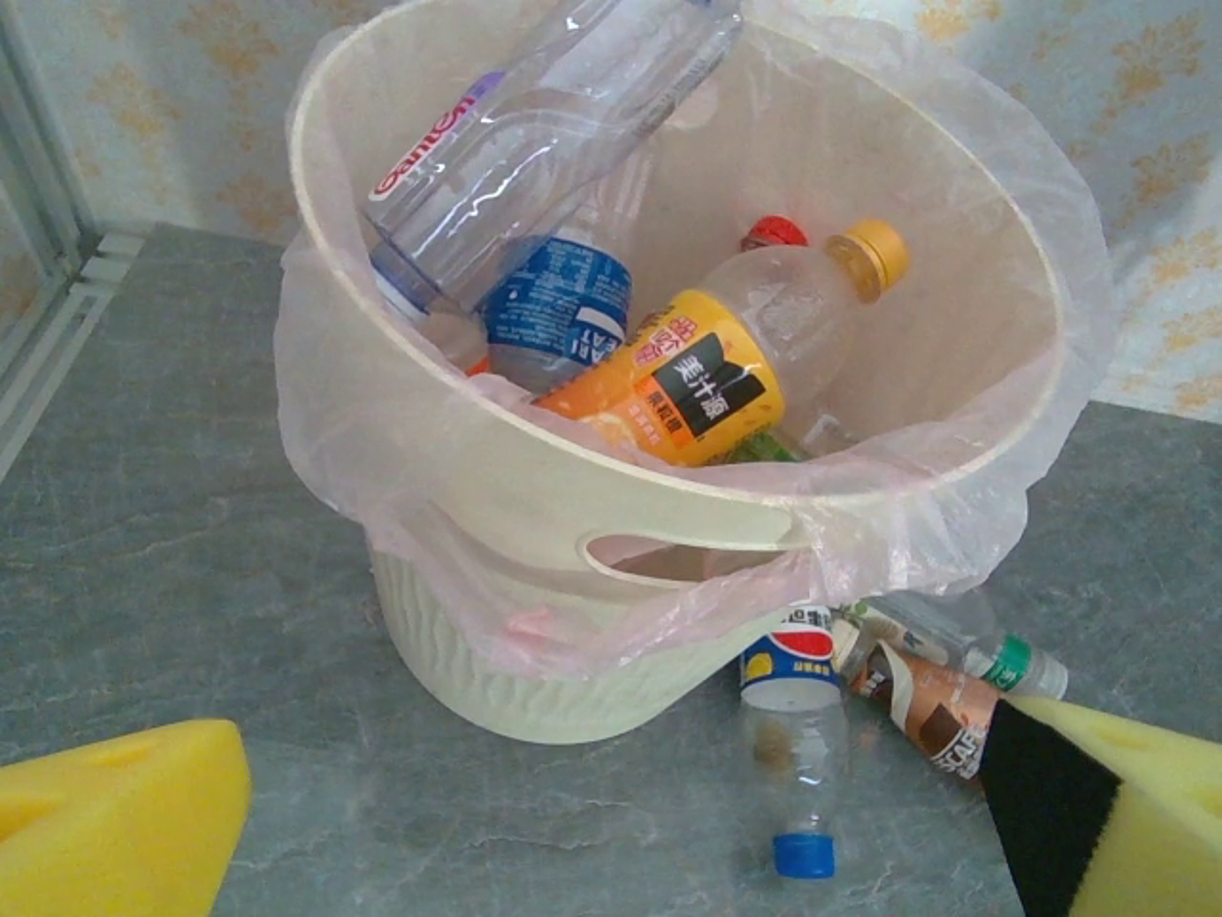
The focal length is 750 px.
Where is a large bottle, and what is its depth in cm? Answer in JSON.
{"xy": [510, 161], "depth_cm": 28.2}
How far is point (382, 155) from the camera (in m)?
0.283
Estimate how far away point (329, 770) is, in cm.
39.2
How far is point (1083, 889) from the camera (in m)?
0.075
